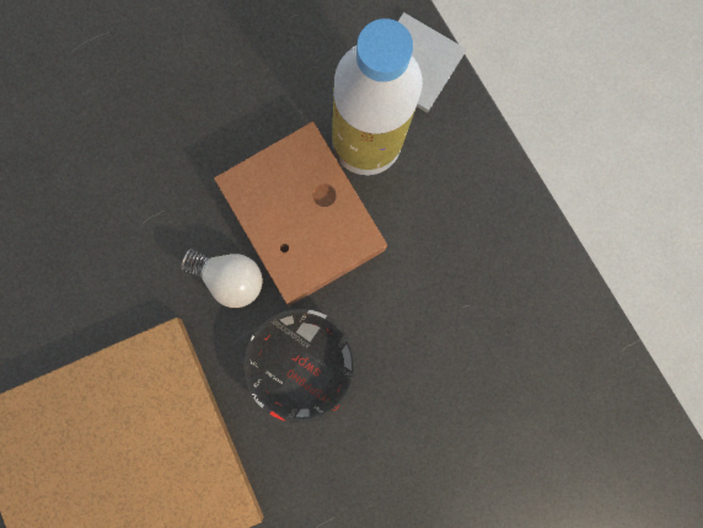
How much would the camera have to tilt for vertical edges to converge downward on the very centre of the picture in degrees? 9°
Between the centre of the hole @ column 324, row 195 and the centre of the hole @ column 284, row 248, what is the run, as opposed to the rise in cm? 4.8 cm
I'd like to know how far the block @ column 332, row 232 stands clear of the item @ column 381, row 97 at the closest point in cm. 0.5 cm
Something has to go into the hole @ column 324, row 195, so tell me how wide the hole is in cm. 1.7 cm
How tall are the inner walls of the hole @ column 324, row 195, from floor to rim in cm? 0.7 cm
